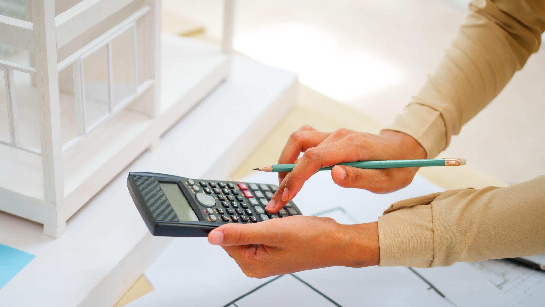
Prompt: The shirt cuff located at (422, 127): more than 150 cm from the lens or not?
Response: No.

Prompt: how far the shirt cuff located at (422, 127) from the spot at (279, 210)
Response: Straight line: 17.4 cm.

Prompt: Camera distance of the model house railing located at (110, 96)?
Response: Estimated at 75.7 cm.

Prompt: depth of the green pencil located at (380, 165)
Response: 71.5 cm or so.

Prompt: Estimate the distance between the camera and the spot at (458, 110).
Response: Estimated at 82.2 cm.

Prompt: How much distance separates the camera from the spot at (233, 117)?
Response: Approximately 93.5 cm.

